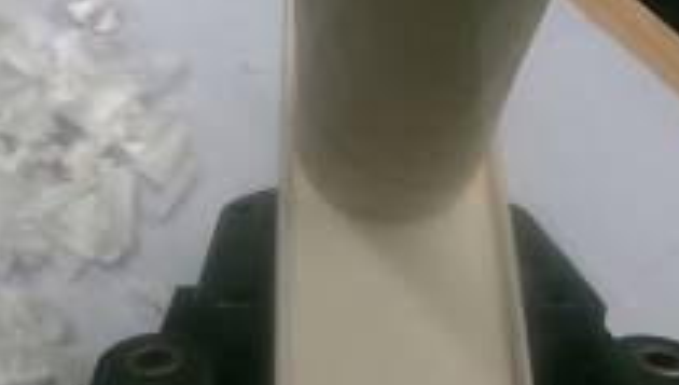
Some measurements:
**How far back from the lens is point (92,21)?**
26.8 centimeters.

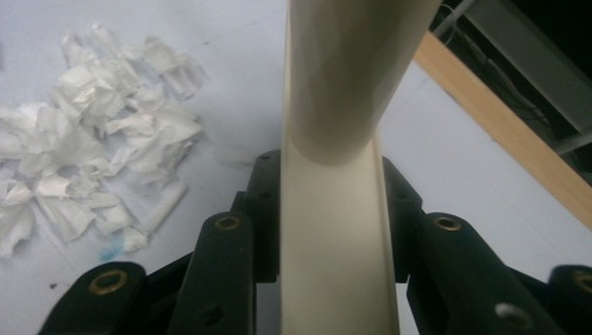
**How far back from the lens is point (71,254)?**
12.7 centimeters.

